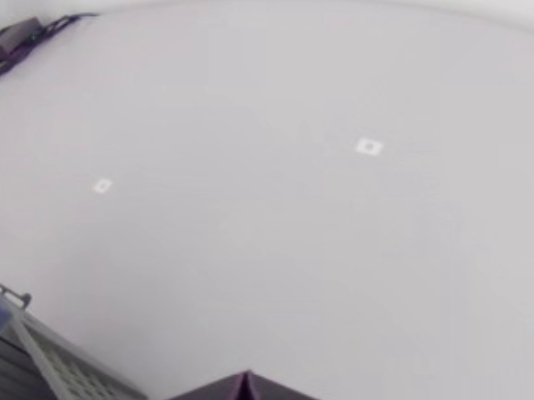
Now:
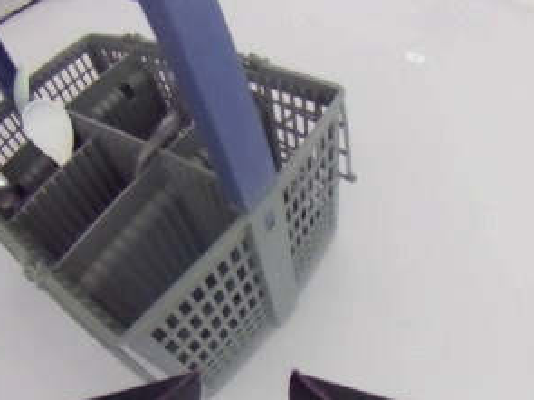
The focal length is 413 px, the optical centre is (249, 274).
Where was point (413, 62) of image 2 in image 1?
[365, 156]
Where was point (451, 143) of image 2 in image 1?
[411, 307]
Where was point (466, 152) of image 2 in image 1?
[432, 321]
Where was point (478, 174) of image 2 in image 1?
[447, 360]
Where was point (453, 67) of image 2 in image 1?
[423, 154]
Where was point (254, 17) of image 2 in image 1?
[170, 107]
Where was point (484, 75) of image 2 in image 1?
[467, 158]
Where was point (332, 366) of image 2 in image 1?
out of view
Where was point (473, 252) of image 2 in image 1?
out of view
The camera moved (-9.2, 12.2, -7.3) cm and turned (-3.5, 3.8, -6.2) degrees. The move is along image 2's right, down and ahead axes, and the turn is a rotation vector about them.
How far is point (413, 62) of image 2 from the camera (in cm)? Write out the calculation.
Same point in image 1: (365, 156)
Lens distortion: too large to triangulate
Estimated depth ~ 35.7 cm
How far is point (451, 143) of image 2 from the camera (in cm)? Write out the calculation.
Same point in image 1: (411, 307)
Lens distortion: too large to triangulate
Estimated depth ~ 29.8 cm
